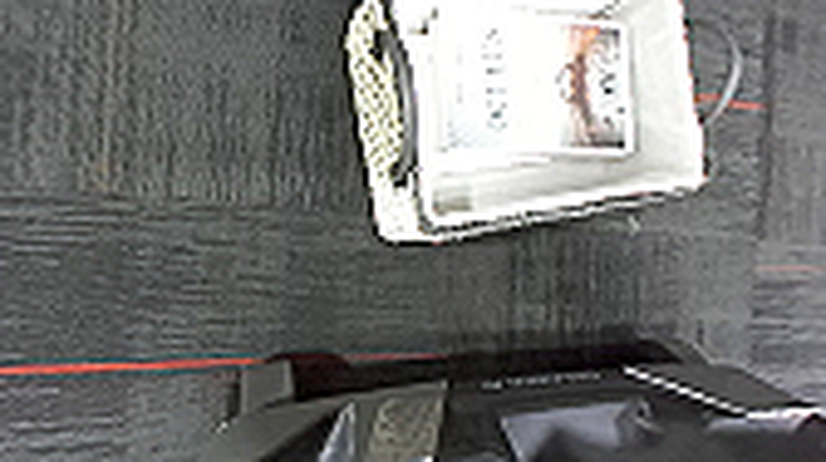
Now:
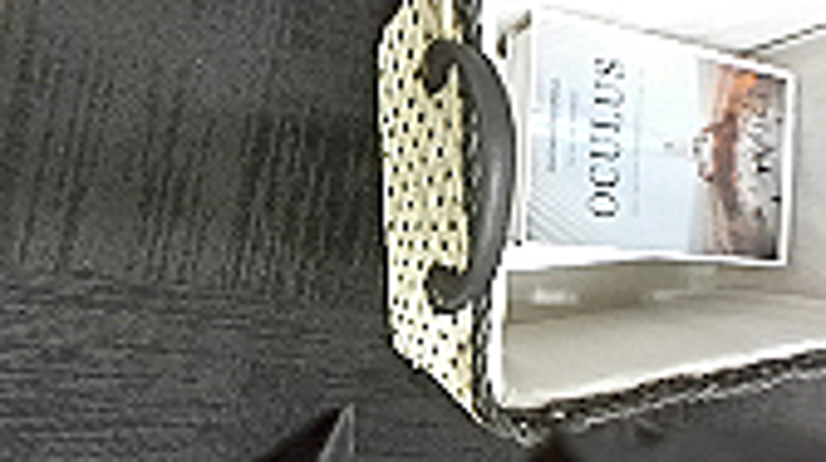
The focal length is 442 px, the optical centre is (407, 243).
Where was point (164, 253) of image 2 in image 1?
[227, 183]
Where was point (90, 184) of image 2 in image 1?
[178, 143]
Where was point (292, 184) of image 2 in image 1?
[301, 134]
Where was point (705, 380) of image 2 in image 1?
[556, 211]
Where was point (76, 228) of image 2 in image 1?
[173, 171]
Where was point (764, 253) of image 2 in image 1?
[614, 144]
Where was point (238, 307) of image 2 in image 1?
[276, 216]
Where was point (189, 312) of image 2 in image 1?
[247, 220]
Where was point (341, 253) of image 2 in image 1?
[339, 177]
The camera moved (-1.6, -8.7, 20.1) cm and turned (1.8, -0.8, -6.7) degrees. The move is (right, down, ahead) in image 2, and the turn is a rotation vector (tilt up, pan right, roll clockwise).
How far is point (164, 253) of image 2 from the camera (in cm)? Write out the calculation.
In image 1: (227, 183)
Lens distortion: small
Corrected for the turn = (227, 183) rotated by (-1.8, 0.8, 6.7) degrees = (242, 177)
Parallax in x = 242 − 164 = 78 px
Pixels from centre = 242 − 407 = -165 px
Depth = (focal length × move right − pixels from centre × move ahead) ÷ parallax = (442 × (-1.6) − (-165) × 20.1) ÷ 78 = (-707.2 − (-3316.5)) ÷ 78 = 2609.3 ÷ 78 = 33.5 cm
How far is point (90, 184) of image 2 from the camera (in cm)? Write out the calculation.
In image 1: (178, 143)
Lens distortion: small
Corrected for the turn = (178, 143) rotated by (-1.8, 0.8, 6.7) degrees = (200, 133)
Parallax in x = 200 − 90 = 110 px
Pixels from centre = 200 − 407 = -207 px
Depth = (focal length × move right − pixels from centre × move ahead) ÷ parallax = (442 × (-1.6) − (-207) × 20.1) ÷ 110 = (-707.2 − (-4160.7)) ÷ 110 = 3453.5 ÷ 110 = 31.4 cm
